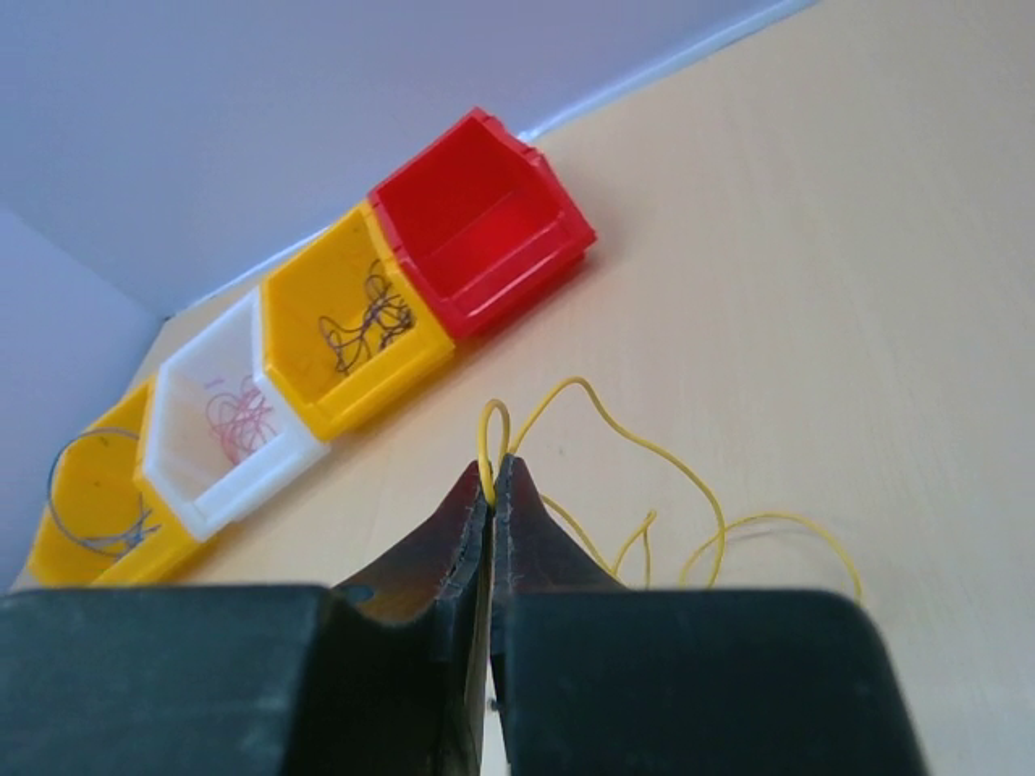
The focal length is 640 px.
From this photo, how wide is the red bin at (x=482, y=227), in centimetres? Use a full sentence.
In reality, the red bin at (x=482, y=227) is 11.7 cm wide.
open gripper how much for the yellow plastic bin at (x=353, y=338), in centimetres? Use a full sentence.
Width-wise, the yellow plastic bin at (x=353, y=338) comes in at 11.8 cm.
Quick one: depth of the white bin at (x=223, y=440), in centimetres? Use a full sentence.
Relative to the camera, the white bin at (x=223, y=440) sits at a depth of 55.5 cm.
Find the depth of the red bin at (x=482, y=227). Use centimetres. Use a full sentence.
The camera sees the red bin at (x=482, y=227) at a depth of 56.1 cm.
